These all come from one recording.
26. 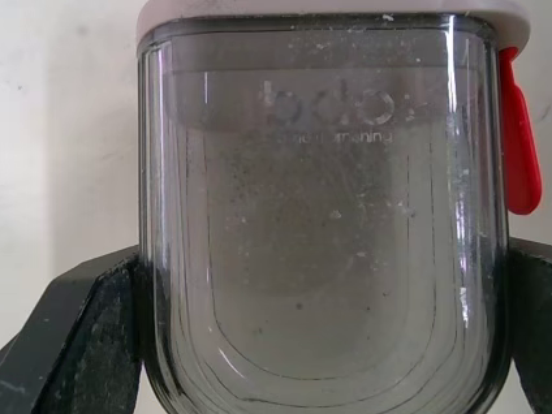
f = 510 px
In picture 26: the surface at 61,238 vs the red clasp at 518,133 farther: The surface at 61,238.
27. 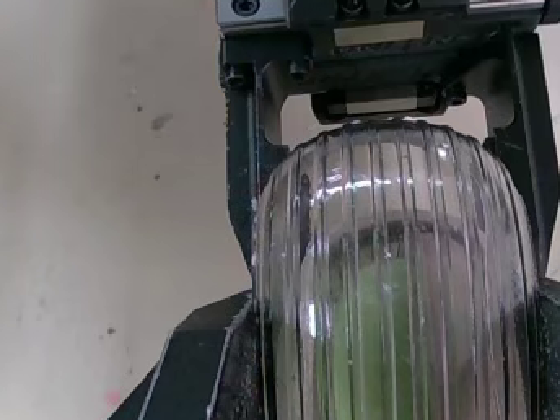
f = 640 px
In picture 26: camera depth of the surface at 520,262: 89 mm.
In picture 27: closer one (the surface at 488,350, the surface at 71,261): The surface at 488,350.
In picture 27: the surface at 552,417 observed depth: 84 mm.
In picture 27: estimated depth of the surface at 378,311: 84 mm.
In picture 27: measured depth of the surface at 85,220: 227 mm.
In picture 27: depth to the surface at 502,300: 86 mm.
